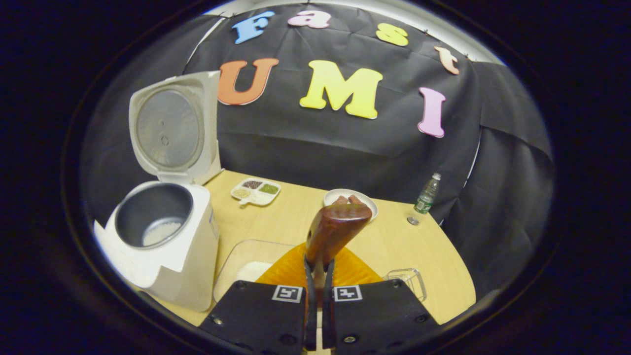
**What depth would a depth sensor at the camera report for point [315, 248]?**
94 mm.

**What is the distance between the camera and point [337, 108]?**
625 mm.

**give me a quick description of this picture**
A fisheye view of a gripper holding a brown wooden object over a pale table with an open white cooker and a sectioned tray, with colorful letters on a black backdrop behind.

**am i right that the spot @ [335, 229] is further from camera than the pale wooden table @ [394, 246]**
Nope.

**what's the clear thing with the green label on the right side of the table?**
It's a plastic bottle.

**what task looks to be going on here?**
Probably serving rice.

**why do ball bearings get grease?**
Grease cuts friction and wear between the balls and races, and helps keep out dirt and moisture.

